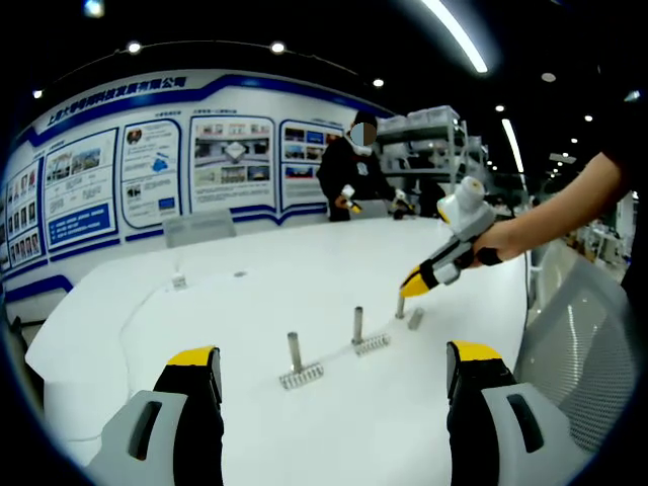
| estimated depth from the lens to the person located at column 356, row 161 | 1.57 meters. |
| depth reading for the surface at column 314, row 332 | 0.31 meters. |
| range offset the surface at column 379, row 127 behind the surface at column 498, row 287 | 2.20 meters. |
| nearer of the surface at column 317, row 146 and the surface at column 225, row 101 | The surface at column 225, row 101. |
